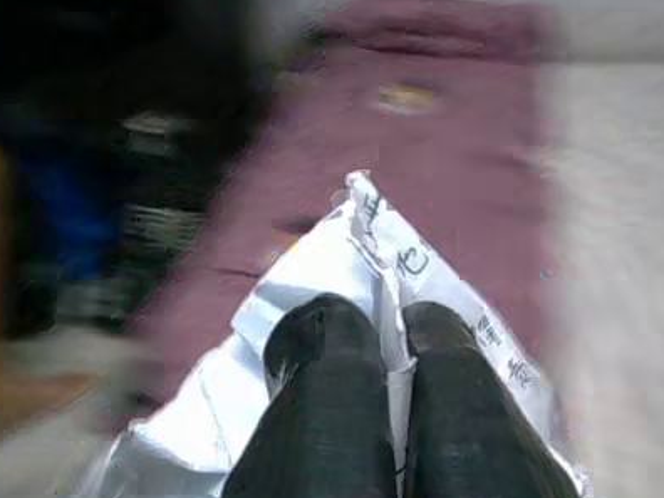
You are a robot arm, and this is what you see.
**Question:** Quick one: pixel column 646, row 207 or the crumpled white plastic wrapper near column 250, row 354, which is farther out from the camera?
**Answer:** Pixel column 646, row 207.

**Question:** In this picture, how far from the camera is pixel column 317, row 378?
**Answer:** 7.3 centimetres.

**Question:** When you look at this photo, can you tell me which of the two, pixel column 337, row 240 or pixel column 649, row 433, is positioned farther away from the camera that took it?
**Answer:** Pixel column 649, row 433.

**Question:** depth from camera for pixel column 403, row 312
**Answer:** 9.8 centimetres.

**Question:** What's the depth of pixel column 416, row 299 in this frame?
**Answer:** 10.7 centimetres.

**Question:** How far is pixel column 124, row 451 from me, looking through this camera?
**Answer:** 10.3 centimetres.

